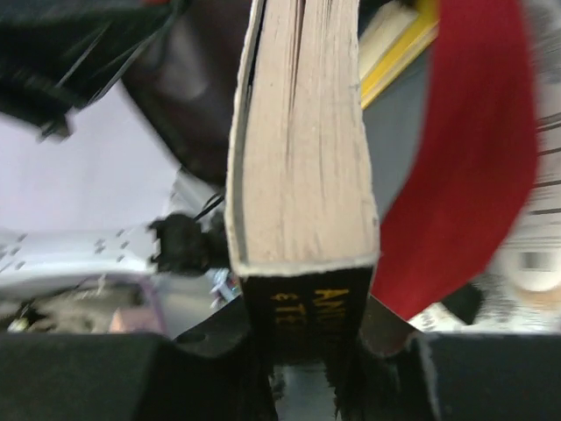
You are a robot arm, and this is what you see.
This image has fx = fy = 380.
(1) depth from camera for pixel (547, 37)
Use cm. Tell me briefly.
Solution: Measured from the camera, pixel (547, 37) is 31.0 cm away.
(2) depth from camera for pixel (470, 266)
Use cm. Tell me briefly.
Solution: Measured from the camera, pixel (470, 266) is 28.1 cm away.
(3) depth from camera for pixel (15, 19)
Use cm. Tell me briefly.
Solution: Measured from the camera, pixel (15, 19) is 18.5 cm away.
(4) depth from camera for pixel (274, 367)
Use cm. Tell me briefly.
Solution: Measured from the camera, pixel (274, 367) is 9.5 cm away.
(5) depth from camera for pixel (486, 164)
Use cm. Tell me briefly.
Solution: Measured from the camera, pixel (486, 164) is 25.9 cm away.
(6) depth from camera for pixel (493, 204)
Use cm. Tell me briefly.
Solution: Measured from the camera, pixel (493, 204) is 25.9 cm away.
